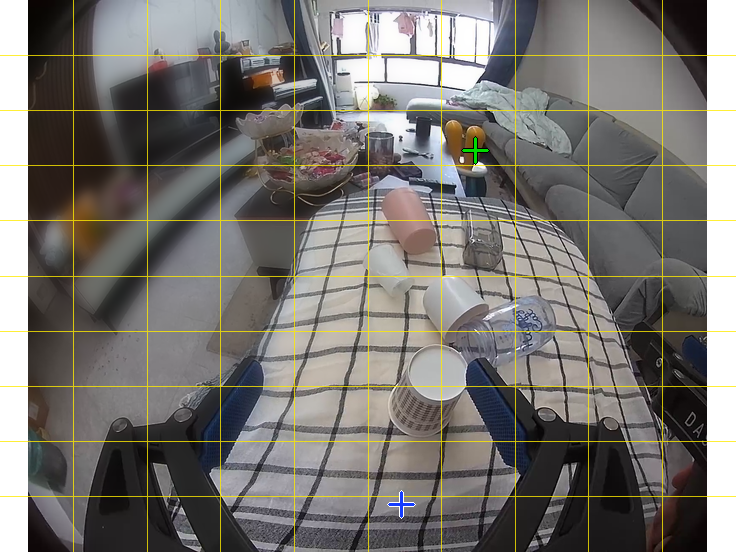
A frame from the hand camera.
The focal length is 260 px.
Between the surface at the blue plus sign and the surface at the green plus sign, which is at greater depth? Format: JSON {"result": "surface at the green plus sign"}
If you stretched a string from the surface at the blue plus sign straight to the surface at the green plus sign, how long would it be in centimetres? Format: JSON {"result_cm": 146.0}
